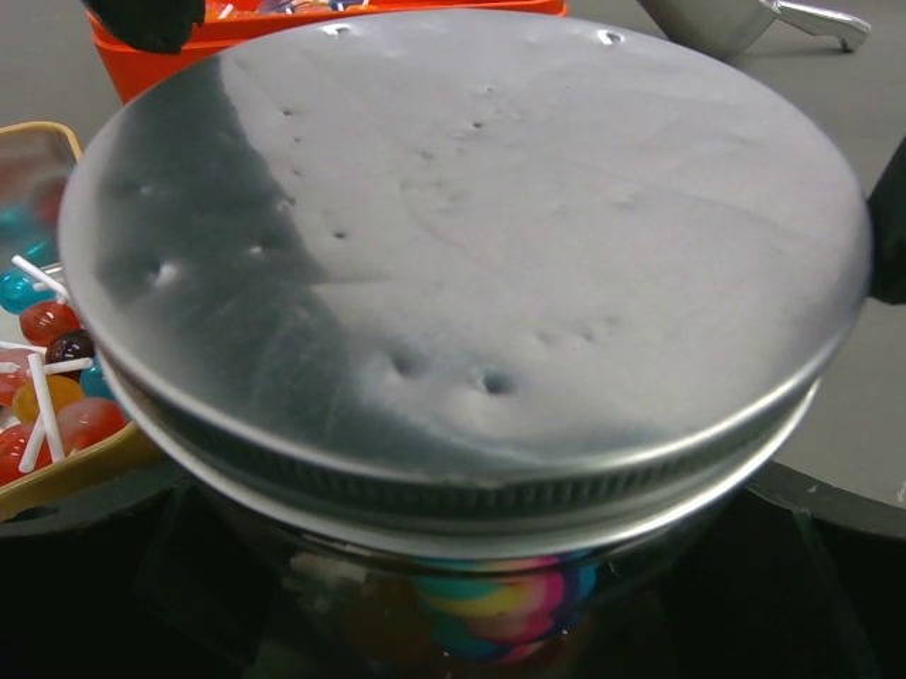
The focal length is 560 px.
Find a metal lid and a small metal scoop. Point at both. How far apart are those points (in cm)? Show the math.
Metal lid: pixel (479, 268), depth ≈ 4.9 cm
Small metal scoop: pixel (718, 28), depth ≈ 29.7 cm
Difference in the image plane ≈ 21.4 cm
Depth difference = 29.7 - 4.9 = 24.8 cm
Straight-line distance = √(difference in the image plane² + depth difference²) = √(21.4² + 24.8²) = 32.8 cm
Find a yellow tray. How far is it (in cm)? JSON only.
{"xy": [128, 451], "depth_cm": 9.5}
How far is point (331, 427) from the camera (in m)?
0.040
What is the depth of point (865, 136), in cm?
25.6
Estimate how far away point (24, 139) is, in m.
0.152
